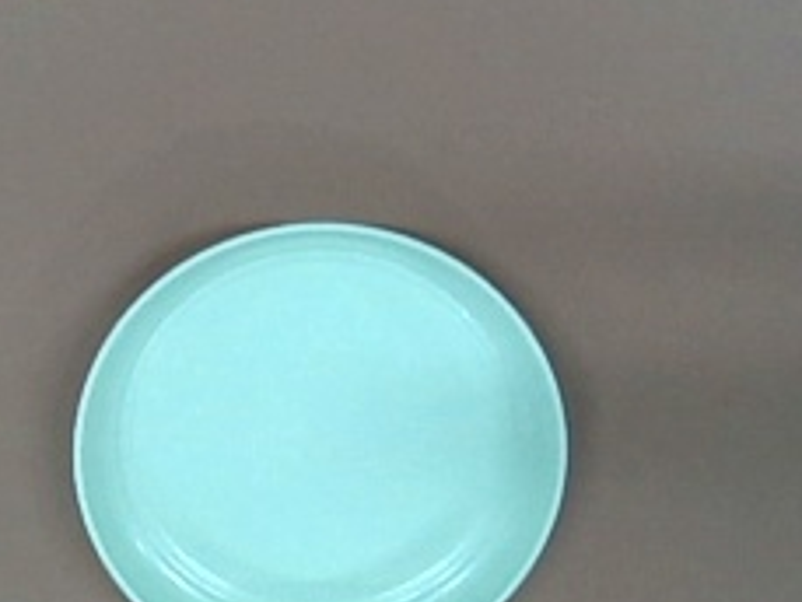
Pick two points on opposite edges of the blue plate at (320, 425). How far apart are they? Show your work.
Physical size ~ 19.8 cm
Edge pixels: (75, 451), (565, 451)
Apparent size = 565 - 75 = 490 px
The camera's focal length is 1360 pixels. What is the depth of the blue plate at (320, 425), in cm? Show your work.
Distance from the camera = focal length * physical size / apparent size = 1360 * 19.8 / 490 = 55.0 cm
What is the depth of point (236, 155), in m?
0.542
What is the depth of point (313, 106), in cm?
53.8
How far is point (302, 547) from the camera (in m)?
0.579
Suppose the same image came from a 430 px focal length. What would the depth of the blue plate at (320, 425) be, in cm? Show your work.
Distance from the camera = focal length * physical size / apparent size = 430 * 19.8 / 490 = 17.4 cm
